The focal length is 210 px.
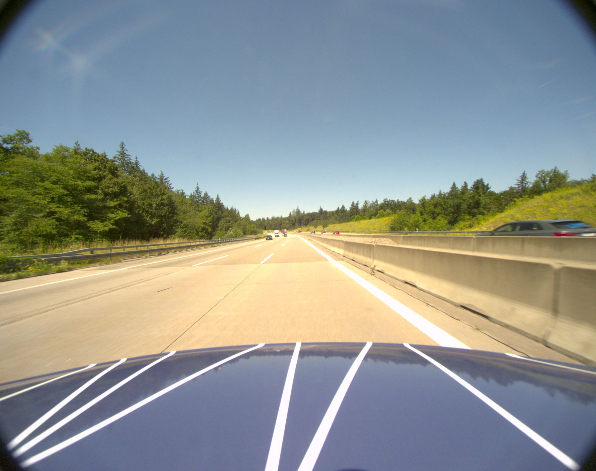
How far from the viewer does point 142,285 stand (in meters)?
7.84

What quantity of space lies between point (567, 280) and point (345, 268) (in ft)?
22.1

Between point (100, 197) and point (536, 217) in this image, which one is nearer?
point (100, 197)

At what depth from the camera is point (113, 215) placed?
20.5 m

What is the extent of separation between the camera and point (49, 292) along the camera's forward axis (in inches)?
288

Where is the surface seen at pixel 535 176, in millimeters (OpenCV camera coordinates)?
(80354, -20645, 71102)

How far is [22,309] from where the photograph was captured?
17.9ft

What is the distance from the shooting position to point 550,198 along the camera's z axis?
27177 mm

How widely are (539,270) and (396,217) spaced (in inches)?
2429

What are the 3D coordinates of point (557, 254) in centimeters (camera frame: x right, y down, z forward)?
(718, 46, 581)

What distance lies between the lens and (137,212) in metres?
31.2

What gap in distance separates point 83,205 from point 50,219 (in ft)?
7.98

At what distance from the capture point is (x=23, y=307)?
5.66m

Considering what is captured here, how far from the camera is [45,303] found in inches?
231

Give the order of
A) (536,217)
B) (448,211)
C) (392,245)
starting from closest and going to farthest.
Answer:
(392,245)
(536,217)
(448,211)

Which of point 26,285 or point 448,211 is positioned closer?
point 26,285

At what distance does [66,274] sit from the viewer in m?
11.5

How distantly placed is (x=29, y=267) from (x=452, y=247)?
20.9 metres

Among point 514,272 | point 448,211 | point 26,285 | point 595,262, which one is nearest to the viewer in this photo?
point 595,262

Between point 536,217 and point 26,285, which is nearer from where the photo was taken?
point 26,285

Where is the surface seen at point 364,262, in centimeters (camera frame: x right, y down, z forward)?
(303, 112, 969)

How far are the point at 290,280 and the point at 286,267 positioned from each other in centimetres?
324

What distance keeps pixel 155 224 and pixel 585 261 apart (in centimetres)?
3885
